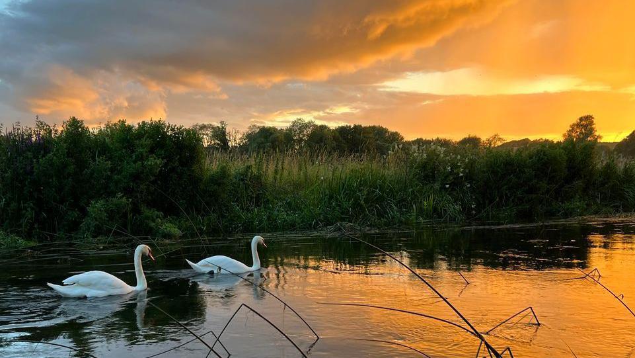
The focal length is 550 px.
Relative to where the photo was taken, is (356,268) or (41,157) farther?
(41,157)

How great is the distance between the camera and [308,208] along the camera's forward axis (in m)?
16.6

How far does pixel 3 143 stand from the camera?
13867 millimetres

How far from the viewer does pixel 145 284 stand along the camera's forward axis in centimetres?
812

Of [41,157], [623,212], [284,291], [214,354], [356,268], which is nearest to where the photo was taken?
[214,354]

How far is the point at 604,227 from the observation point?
52.5 feet

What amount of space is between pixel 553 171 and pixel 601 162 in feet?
12.9

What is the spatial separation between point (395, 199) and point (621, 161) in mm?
11982

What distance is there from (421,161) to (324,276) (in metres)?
11.1

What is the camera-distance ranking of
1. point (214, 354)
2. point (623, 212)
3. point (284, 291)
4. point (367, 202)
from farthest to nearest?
point (623, 212), point (367, 202), point (284, 291), point (214, 354)

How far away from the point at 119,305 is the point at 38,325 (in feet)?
4.02

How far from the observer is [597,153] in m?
22.5

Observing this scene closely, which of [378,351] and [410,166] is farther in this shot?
[410,166]

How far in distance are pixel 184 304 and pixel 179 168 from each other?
873 cm

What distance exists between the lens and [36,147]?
1398cm

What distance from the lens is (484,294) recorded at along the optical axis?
7441mm

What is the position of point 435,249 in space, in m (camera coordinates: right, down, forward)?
(2.58, 1.53, 11.91)

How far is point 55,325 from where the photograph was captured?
6266mm

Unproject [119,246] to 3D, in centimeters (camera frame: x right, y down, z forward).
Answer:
(-462, 157, 1275)

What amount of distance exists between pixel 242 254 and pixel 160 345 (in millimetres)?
6344

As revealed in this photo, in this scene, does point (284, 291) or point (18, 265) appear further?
point (18, 265)

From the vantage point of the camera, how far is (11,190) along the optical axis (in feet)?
43.7

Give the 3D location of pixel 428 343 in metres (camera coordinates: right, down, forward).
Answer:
(1.10, 1.63, 5.42)
